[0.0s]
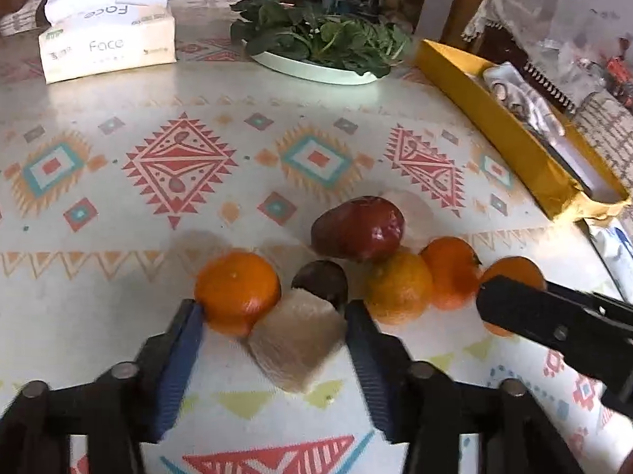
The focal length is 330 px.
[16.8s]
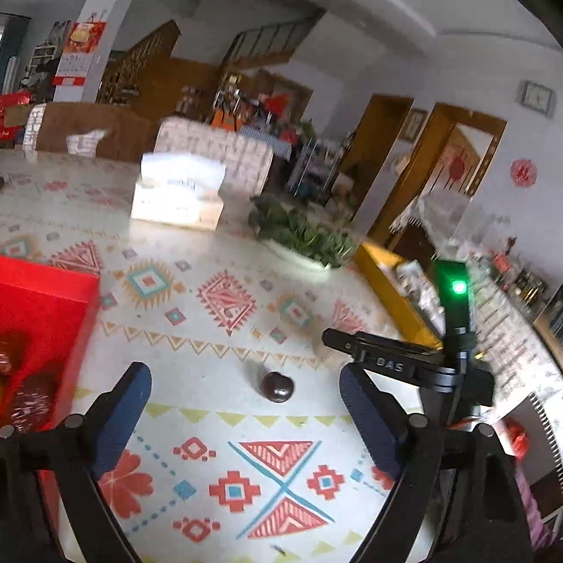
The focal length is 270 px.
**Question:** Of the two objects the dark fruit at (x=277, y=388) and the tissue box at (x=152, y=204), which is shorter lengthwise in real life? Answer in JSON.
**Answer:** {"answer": "dark fruit"}

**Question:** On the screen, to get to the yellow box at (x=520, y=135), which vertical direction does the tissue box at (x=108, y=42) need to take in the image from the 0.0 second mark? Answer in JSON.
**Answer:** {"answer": "down"}

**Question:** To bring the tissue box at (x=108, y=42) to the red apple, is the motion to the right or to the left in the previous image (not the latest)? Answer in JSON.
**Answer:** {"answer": "right"}

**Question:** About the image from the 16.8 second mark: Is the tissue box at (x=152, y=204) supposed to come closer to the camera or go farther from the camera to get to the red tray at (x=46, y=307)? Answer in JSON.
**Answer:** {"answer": "closer"}

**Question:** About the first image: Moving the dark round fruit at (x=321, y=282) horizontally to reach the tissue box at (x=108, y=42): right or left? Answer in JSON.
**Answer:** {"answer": "left"}

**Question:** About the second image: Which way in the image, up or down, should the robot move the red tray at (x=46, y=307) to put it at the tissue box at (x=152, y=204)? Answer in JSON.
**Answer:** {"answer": "up"}

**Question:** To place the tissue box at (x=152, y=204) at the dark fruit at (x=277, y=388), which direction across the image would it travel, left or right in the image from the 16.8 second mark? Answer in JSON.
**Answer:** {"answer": "right"}

